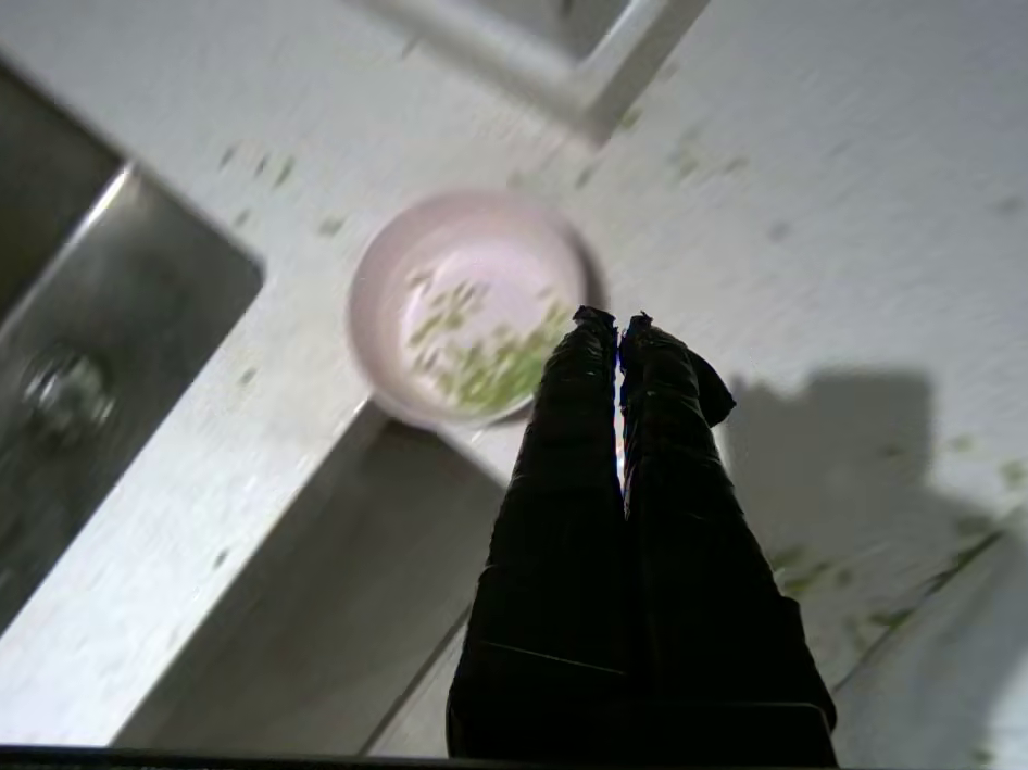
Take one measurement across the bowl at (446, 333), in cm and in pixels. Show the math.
Physical size ≈ 15.2 cm
Edges: (391, 415), (537, 200)
Size in pixels = √((537 - 391)² + (415 - 200)²) = 260 px
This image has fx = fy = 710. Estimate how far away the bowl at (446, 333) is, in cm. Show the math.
Depth = focal length × physical size / size in pixels = 710 × 15.2 / 260 = 41.5 cm
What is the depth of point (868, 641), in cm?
33.4
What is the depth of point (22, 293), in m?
0.717
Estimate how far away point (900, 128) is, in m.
0.389
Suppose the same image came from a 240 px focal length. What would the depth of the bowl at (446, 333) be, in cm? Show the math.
Depth = focal length × physical size / size in pixels = 240 × 15.2 / 260 = 14.0 cm
